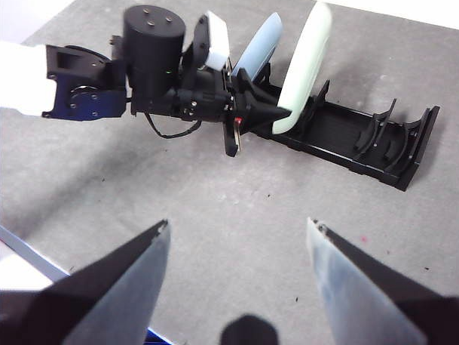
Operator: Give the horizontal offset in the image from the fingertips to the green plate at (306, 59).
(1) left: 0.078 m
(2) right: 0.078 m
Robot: 2
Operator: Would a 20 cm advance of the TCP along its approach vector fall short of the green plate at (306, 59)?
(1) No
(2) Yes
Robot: 2
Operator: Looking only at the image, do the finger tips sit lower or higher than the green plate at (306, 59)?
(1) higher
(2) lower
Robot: 2
